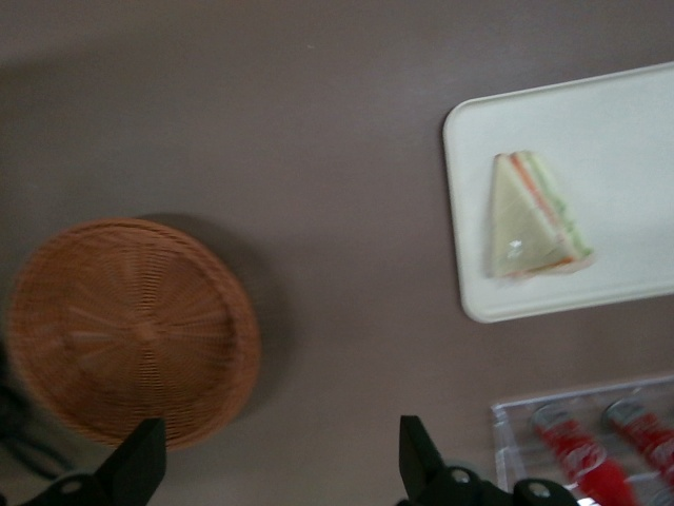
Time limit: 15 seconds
**Question:** How far from the camera would you say the surface at <135, 156> is, in m? Return JSON.
**Answer:** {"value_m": 0.487}

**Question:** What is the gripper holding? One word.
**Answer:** Nothing

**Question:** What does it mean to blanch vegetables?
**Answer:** Boil briefly, then cool in ice water

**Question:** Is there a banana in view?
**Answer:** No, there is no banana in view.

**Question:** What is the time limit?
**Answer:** 15 seconds

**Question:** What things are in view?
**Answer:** Wicker basket, sandwich, white tray, clear container, red bottles, black gripper

